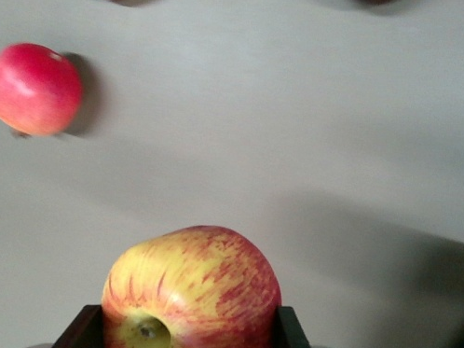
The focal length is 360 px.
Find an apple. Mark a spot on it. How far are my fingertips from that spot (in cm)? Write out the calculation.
Where the fingertips would meet: at (188, 331), depth ~ 16.4 cm
Apple: at (192, 293), depth ~ 12.3 cm
Ahead = object depth - fingertip depth = 12.3 - 16.4 = -4.1 cm
Right of the fingertips ~ 0.4 cm
Down from the fingertips ~ -2.9 cm
Total distance = sqrt(ahead**2 + right**2 + down**2) = sqrt((-4.1)**2 + 0.4**2 + (-2.9)**2) = 5.0 cm
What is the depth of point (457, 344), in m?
0.310
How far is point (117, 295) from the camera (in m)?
0.136
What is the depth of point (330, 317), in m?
0.341
